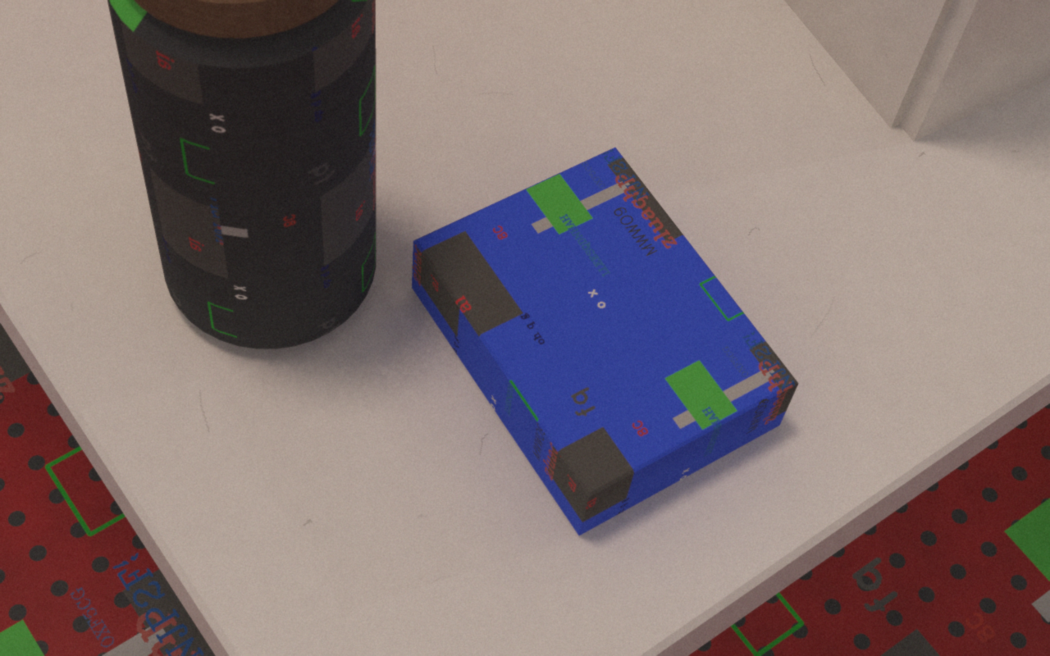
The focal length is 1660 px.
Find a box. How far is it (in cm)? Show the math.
Location: (600, 337)
Opposite edges: (510, 195), (696, 471)
Apparent size = sqrt((696 - 510)**2 + (471 - 195)**2) = 333 px
Real size ~ 9.5 cm
Distance = focal length * real size / apparent size = 1660 * 9.5 / 333 = 47.4 cm
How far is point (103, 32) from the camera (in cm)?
53.1
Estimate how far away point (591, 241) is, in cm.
47.2
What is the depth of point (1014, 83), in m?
0.539
